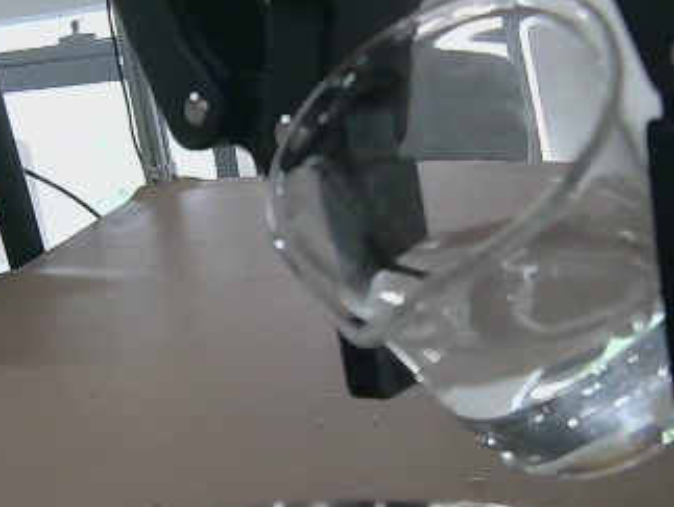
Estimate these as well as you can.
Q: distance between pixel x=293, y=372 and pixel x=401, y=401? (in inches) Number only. 3.7
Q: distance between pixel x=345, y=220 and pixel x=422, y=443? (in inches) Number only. 15.3
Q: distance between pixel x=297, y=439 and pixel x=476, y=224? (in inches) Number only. 16.6
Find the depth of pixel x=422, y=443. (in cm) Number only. 52.5
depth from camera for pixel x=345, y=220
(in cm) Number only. 15.4
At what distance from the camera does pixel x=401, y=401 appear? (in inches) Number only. 22.7
